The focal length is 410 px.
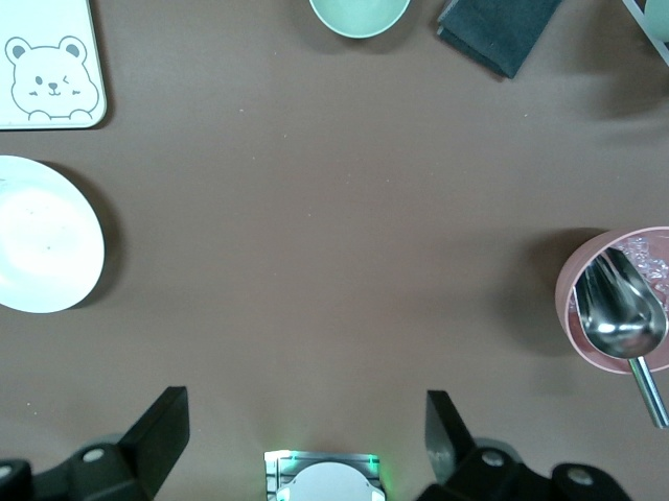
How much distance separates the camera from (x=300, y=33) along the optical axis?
19.96 inches

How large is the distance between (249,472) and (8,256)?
0.52m

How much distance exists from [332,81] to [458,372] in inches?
18.51

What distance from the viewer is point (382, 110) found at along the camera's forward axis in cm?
53.0

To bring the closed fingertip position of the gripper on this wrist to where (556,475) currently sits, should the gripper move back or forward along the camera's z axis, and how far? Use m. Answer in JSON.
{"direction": "back", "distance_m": 0.066}

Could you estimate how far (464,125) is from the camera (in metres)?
0.53

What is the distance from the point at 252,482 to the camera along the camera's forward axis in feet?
2.34

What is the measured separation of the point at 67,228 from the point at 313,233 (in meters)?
0.35

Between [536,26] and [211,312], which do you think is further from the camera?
[211,312]

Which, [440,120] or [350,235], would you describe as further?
[350,235]

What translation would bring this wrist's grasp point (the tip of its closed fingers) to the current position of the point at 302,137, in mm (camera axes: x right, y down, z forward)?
(-36, -214, 379)

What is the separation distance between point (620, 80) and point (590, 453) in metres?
0.59

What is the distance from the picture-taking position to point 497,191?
556 millimetres

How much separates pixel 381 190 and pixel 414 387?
32.2cm

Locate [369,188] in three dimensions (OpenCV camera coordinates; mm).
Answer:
(44, -88, 560)

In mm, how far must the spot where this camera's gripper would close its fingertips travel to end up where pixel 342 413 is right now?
543

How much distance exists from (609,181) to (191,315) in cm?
63.3

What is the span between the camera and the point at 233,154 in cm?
55.2

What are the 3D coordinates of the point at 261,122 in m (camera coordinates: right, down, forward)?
(-0.101, -0.173, 0.539)

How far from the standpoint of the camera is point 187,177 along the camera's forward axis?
1.845 feet

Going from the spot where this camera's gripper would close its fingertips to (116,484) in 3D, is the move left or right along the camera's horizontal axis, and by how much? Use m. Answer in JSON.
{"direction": "left", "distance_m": 0.040}

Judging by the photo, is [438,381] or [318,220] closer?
[318,220]

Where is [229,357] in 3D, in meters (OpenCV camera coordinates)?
(-0.171, 0.168, 0.642)

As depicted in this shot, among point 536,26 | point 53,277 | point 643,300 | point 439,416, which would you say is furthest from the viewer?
point 53,277

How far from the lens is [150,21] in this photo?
0.51 metres

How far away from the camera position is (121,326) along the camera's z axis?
631 mm

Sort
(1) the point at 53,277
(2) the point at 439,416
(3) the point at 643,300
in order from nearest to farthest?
(2) the point at 439,416
(3) the point at 643,300
(1) the point at 53,277
